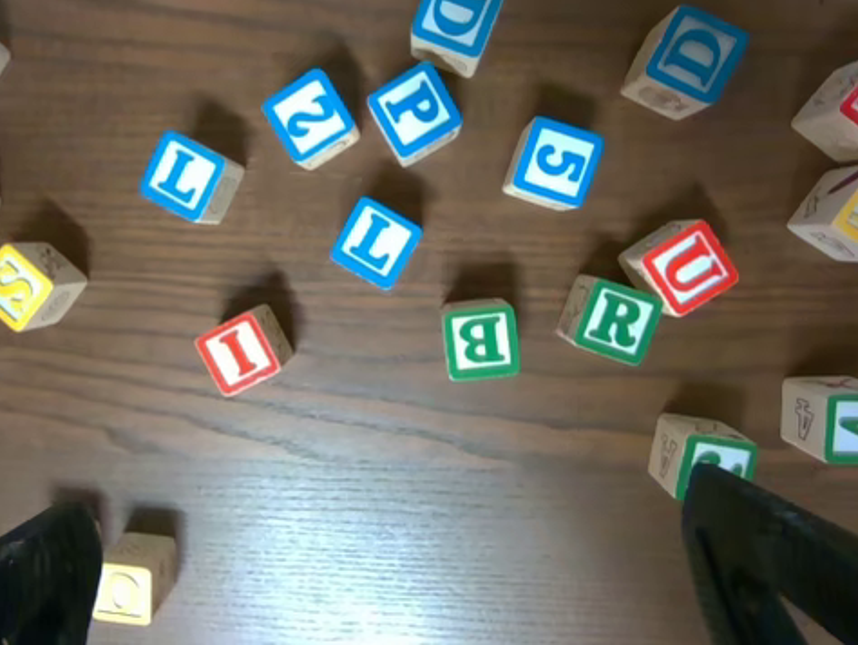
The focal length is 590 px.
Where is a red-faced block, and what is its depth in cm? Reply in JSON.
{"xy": [245, 348], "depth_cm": 25.9}
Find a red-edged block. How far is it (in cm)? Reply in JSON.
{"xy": [676, 263], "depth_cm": 24.0}
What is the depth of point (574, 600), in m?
0.294
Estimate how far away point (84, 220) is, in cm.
28.9
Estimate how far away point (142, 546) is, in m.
0.296
